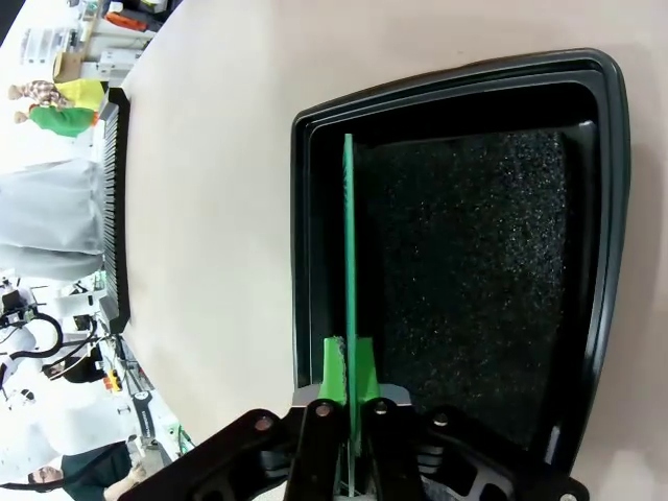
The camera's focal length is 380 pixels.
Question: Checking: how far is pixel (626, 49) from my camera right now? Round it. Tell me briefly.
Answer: 8 centimetres from the camera.

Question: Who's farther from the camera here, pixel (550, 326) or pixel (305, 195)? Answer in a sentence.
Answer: I'd go with pixel (305, 195).

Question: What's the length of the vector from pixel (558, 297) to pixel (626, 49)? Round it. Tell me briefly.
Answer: Somewhere around 9 centimetres.

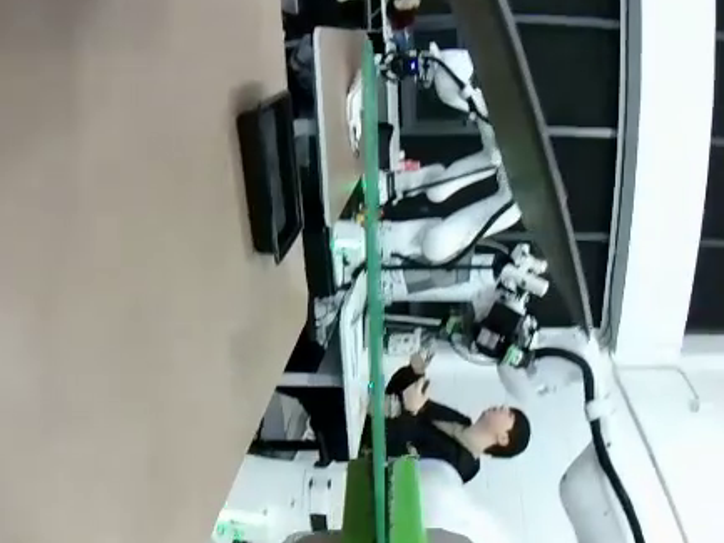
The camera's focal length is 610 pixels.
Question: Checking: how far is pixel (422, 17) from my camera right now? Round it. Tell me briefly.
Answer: 429 centimetres from the camera.

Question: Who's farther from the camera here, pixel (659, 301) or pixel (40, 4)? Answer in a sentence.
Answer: I'd go with pixel (659, 301).

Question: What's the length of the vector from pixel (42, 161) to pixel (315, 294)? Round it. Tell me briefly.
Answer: Somewhere around 162 centimetres.

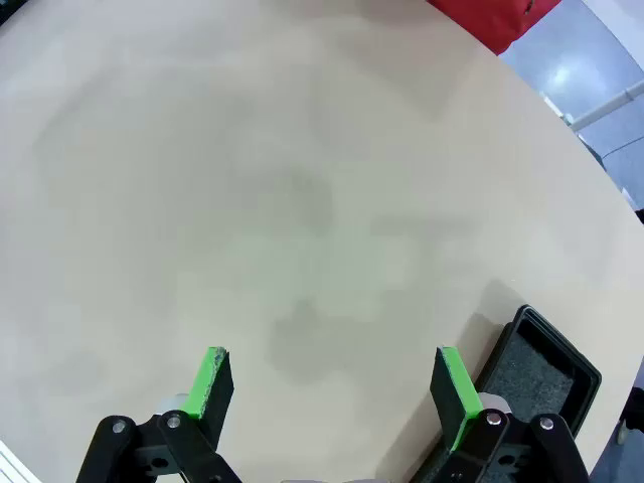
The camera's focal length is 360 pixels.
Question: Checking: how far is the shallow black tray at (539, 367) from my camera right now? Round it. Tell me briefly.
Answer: 26 centimetres from the camera.

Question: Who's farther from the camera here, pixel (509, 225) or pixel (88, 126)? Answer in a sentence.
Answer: I'd go with pixel (509, 225).

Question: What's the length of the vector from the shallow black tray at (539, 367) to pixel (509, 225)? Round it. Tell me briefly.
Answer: Somewhere around 13 centimetres.

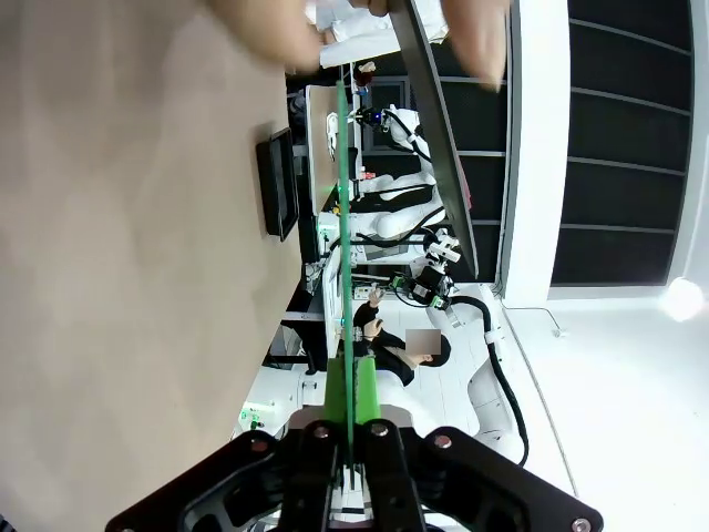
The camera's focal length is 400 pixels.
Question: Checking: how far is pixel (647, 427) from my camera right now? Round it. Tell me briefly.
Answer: 283 centimetres from the camera.

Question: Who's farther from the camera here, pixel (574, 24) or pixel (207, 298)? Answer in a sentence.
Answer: I'd go with pixel (574, 24).

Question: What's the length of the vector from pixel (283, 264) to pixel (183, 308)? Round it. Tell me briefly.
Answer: Somewhere around 42 centimetres.

